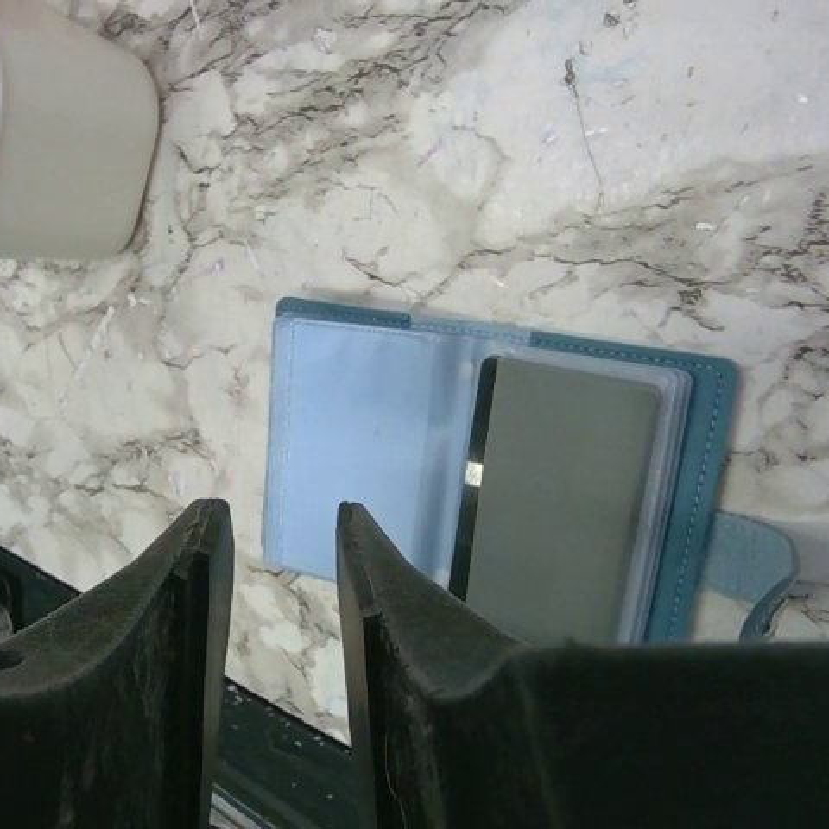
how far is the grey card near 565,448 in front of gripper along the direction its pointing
The axial distance from the jaws to the grey card near 565,448 is 5.0 centimeters.
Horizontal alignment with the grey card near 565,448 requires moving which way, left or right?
The side of the gripper that the grey card near 565,448 is on is the right.
